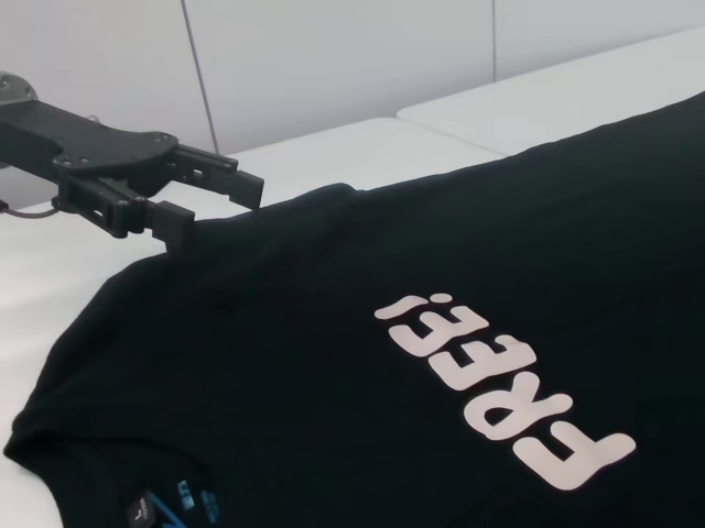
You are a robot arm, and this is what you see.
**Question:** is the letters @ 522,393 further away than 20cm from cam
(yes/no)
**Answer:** Yes

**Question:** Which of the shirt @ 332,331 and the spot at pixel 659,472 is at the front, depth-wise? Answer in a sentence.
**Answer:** The nearer one is the spot at pixel 659,472.

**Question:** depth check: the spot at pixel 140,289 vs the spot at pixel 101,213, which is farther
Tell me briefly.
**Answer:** The spot at pixel 140,289, I'd say.

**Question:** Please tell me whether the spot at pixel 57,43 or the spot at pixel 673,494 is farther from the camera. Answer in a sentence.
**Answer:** The spot at pixel 57,43 lies farther out.

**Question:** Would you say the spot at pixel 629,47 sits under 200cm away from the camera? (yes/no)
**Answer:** Yes

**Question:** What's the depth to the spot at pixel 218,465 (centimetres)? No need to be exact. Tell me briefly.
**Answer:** Roughly 31cm.

